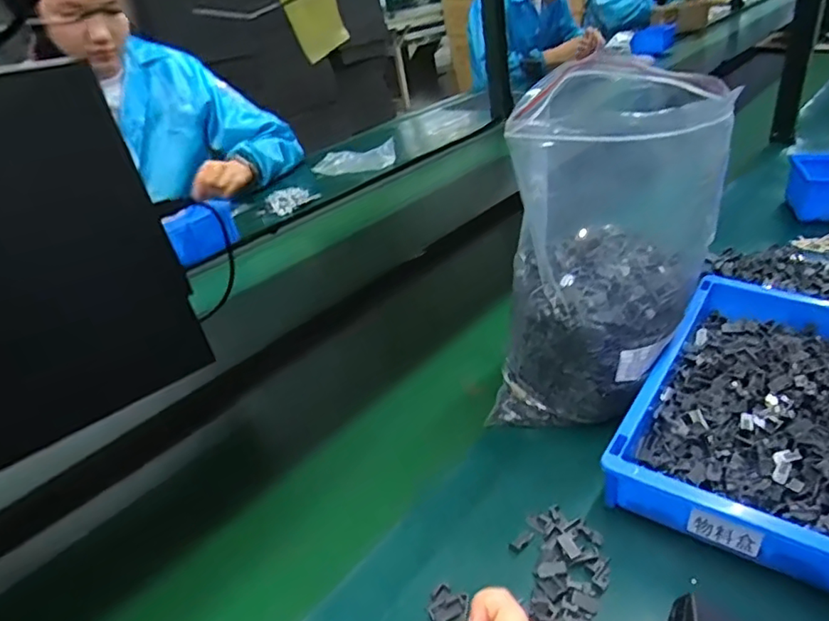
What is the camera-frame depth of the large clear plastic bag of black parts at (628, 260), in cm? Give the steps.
Opposite edges: (621, 52), (569, 425)
Physical size across the view ≈ 33.5 cm
Size in the image = √((621 - 569)² + (425 - 52)²) = 377 px
Focal length ≈ 560 px
Depth = focal length × physical size / size in the image = 560 × 33.5 / 377 = 49.8 cm
